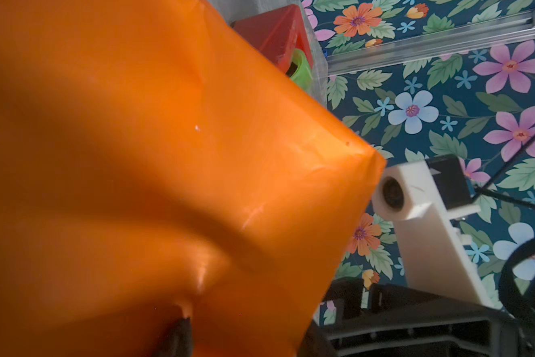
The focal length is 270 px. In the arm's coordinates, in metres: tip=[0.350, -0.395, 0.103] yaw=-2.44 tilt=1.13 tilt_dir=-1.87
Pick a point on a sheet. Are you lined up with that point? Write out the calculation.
Sheet: pixel (84, 145)
Spot straight below the gripper: (243, 336)
Error right in the picture ≈ -0.049 m
Error up in the picture ≈ 0.057 m
Picture right, in the arm's axes = (cos(yaw), sin(yaw)) = (cos(-2.44), sin(-2.44)) = (-0.764, -0.645)
Picture up, in the arm's axes = (-sin(yaw), cos(yaw)) = (0.645, -0.764)
Move = error right × picture right + error up × picture up = -0.049 × (-0.764, -0.645) + 0.057 × (0.645, -0.764) = (0.074, -0.012) m
Goal = tip + move = (0.350, -0.395) + (0.074, -0.012) = (0.424, -0.407) m
Distance to move = √(0.074² + (-0.012)²) = 0.075 m
Lined up (within 0.02 m)? 0.075 ≥ 0.02, so no
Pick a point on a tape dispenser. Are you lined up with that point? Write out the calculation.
Tape dispenser: pixel (277, 34)
Spot straight below the gripper: (243, 336)
Error right in the picture ≈ 0.116 m
Error up in the picture ≈ 0.165 m
Picture right, in the arm's axes = (cos(yaw), sin(yaw)) = (cos(-2.44), sin(-2.44)) = (-0.764, -0.645)
Picture up, in the arm's axes = (-sin(yaw), cos(yaw)) = (0.645, -0.764)
Move = error right × picture right + error up × picture up = 0.116 × (-0.764, -0.645) + 0.165 × (0.645, -0.764) = (0.018, -0.201) m
Goal = tip + move = (0.350, -0.395) + (0.018, -0.201) = (0.368, -0.596) m
Distance to move = √(0.018² + (-0.201)²) = 0.202 m
Lined up (within 0.02 m)? 0.202 ≥ 0.02, so no
